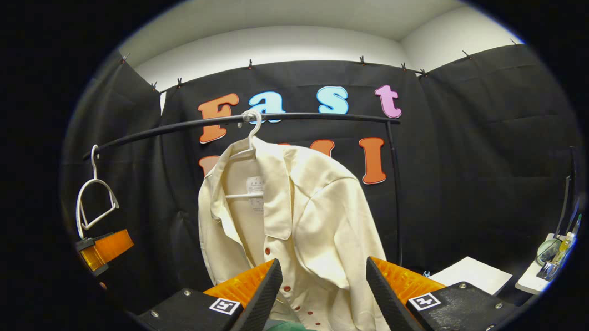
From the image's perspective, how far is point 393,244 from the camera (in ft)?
3.182

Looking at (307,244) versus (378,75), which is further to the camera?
(378,75)

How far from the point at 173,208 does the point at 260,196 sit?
0.968 meters

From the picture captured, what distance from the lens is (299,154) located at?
0.334 metres

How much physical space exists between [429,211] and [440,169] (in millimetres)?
391

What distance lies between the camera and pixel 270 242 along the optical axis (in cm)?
32.7

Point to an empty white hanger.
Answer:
(93, 198)

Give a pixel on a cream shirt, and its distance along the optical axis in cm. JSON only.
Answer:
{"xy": [296, 227], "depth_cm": 29.6}

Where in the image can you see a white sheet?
(471, 273)

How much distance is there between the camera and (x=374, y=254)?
0.253 m

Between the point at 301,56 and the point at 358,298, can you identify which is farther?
the point at 301,56

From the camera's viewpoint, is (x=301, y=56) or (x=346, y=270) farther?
(x=301, y=56)

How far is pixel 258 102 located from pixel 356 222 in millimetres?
1018

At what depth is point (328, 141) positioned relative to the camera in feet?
3.333

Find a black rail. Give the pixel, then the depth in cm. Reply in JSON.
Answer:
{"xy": [185, 124], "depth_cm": 35.2}

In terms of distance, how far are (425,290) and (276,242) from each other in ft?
0.988

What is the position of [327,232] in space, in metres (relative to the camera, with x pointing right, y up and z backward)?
(0.059, -0.141, -0.300)

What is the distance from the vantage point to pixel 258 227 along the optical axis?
0.386m

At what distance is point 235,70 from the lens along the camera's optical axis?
1.062 meters

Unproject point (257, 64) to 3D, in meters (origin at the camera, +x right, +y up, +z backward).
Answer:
(-0.313, 0.880, -1.122)

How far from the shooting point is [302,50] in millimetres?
1176
